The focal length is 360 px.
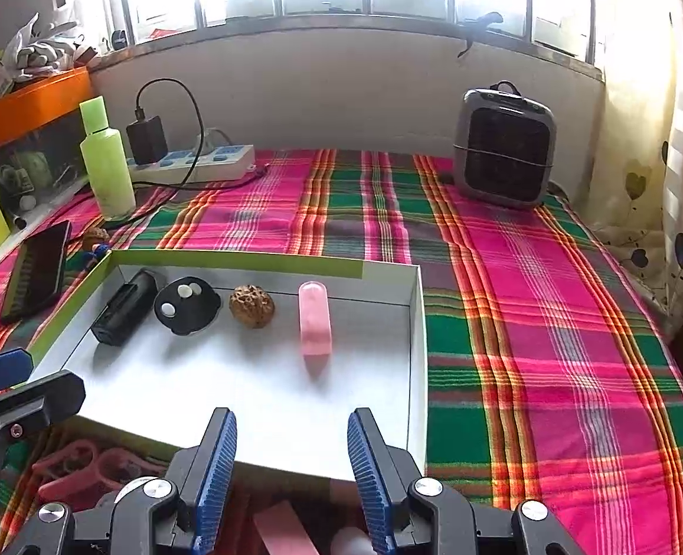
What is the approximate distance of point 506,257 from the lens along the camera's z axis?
31.6 centimetres

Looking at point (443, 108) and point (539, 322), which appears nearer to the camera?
point (539, 322)

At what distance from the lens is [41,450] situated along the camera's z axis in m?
0.147

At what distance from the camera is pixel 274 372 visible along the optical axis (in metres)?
0.208

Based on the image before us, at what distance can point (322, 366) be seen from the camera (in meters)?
0.212

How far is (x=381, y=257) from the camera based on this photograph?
0.306 meters

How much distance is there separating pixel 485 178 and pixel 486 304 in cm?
19.2

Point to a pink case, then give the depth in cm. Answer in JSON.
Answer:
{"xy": [315, 319], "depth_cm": 21.2}

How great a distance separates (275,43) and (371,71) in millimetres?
161

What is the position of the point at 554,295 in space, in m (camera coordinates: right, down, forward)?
(0.186, 0.009, 0.276)

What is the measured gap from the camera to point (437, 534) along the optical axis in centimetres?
5.9

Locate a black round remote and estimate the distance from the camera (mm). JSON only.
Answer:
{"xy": [186, 305], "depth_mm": 226}

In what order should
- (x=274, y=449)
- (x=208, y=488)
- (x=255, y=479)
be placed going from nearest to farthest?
(x=208, y=488)
(x=255, y=479)
(x=274, y=449)

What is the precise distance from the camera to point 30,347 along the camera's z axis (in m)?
0.168

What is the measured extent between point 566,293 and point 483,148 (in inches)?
7.15

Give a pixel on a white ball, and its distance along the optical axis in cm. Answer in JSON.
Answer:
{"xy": [353, 552], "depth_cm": 11.1}

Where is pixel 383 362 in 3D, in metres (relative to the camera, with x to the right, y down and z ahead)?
(0.026, 0.051, 0.215)

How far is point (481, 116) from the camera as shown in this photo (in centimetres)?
35.0

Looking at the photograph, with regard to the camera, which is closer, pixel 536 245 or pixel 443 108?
pixel 536 245

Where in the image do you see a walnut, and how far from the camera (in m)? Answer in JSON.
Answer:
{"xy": [251, 305], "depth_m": 0.223}

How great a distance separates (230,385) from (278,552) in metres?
0.107
